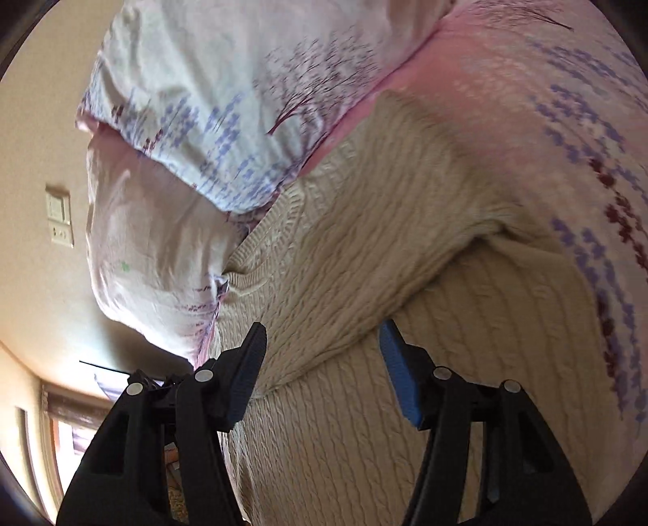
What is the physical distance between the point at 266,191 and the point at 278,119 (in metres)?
0.109

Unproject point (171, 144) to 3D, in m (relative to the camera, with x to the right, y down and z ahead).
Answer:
(-0.177, -0.138, 0.228)

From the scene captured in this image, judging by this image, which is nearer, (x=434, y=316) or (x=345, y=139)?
(x=434, y=316)

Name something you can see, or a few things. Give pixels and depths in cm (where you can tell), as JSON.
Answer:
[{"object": "window", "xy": [69, 437]}, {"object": "sweater", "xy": [365, 263], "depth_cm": 18.8}, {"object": "switch plate", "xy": [59, 219]}]

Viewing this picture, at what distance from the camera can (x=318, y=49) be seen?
15.9cm

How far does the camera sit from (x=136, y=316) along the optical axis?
1.345 feet

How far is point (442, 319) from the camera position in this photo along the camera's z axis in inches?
4.96

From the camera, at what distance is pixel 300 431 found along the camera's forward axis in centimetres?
21.5

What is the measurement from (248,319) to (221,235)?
13.1 centimetres

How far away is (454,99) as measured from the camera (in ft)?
0.473

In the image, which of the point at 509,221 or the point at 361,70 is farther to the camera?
the point at 361,70

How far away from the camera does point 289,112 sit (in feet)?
0.707

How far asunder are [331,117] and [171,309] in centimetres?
42.4

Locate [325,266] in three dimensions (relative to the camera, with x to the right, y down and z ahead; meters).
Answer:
(0.002, 0.004, 0.229)

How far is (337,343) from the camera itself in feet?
0.642

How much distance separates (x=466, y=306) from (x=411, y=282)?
0.039 meters

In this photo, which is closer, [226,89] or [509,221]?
[509,221]

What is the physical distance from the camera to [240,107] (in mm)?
203
